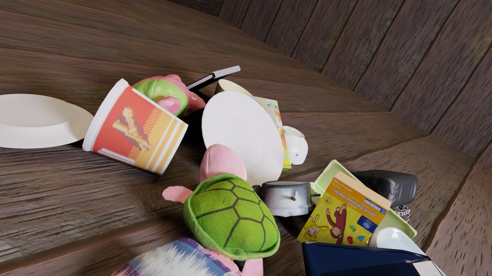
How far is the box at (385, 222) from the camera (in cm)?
61.0
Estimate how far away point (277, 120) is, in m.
0.754
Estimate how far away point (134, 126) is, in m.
0.498
